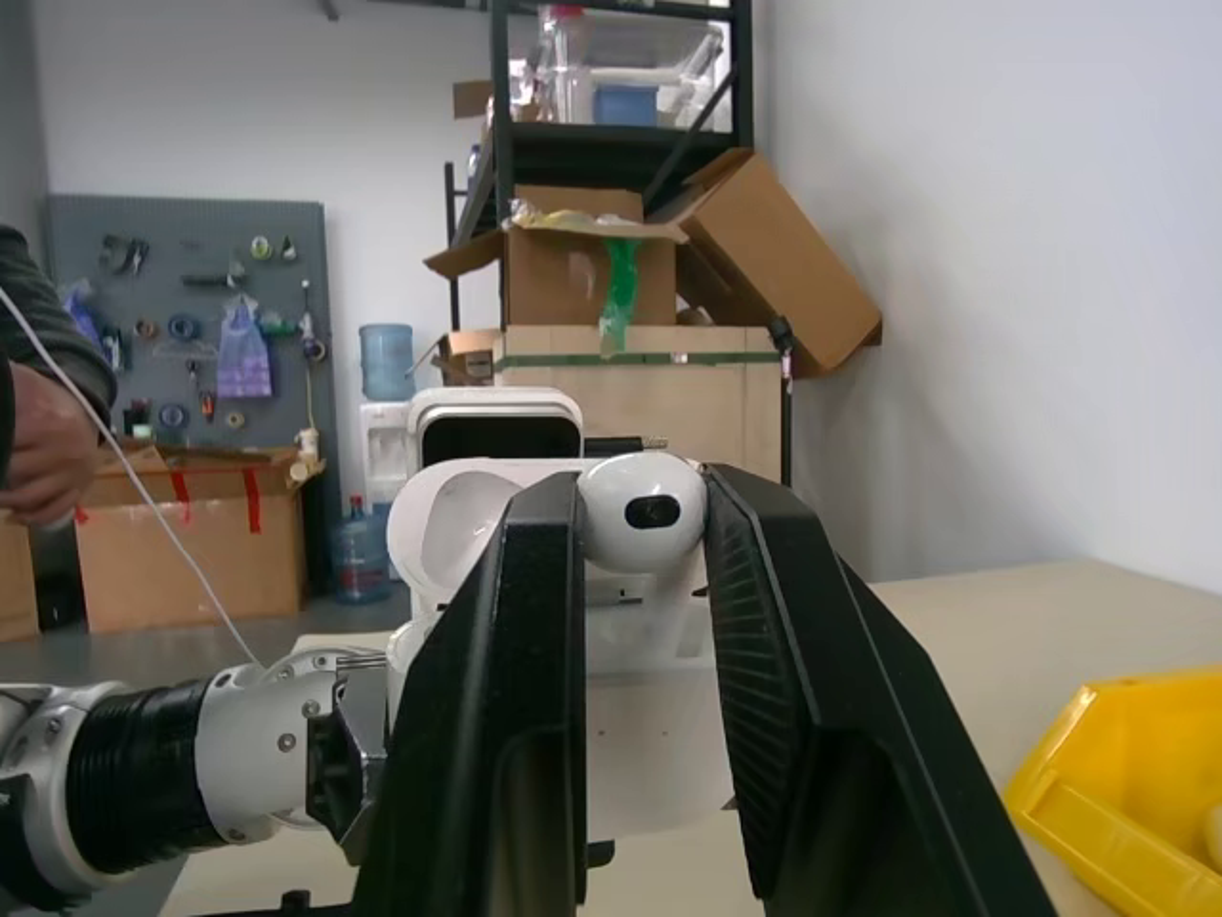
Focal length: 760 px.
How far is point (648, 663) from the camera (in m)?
0.110
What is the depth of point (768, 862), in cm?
6.6
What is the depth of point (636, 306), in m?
1.022
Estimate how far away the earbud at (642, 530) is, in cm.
9.6
